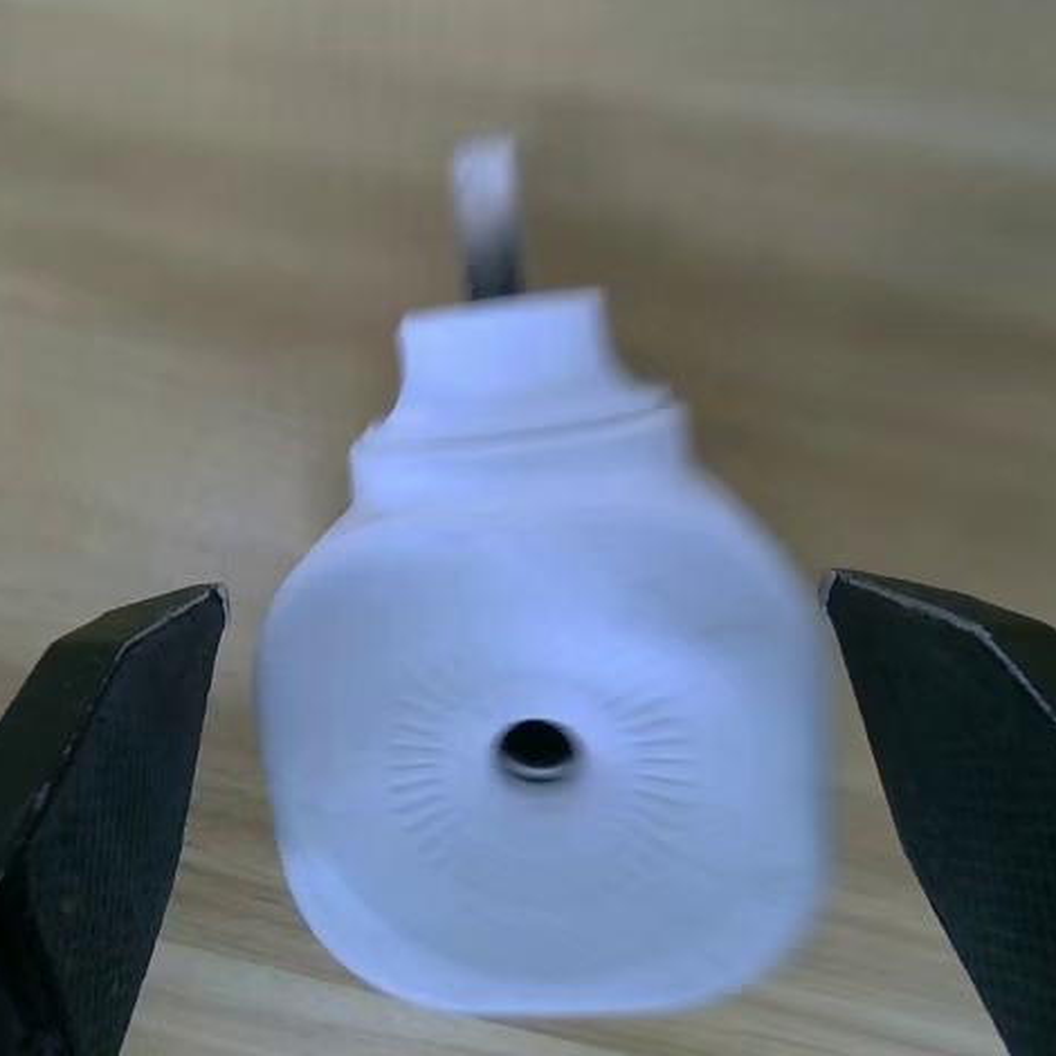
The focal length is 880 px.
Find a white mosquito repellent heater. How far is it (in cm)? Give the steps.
Position in the image: (544, 762)
Edges: (543, 295), (543, 1014)
Apparent size = 1014 − 295 = 719 px
True size ≈ 7.1 cm
Distance = focal length × true size / apparent size = 880 × 7.1 / 719 = 8.7 cm
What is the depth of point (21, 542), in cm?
12.8
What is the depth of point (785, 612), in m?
0.079
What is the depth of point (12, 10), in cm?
10.9
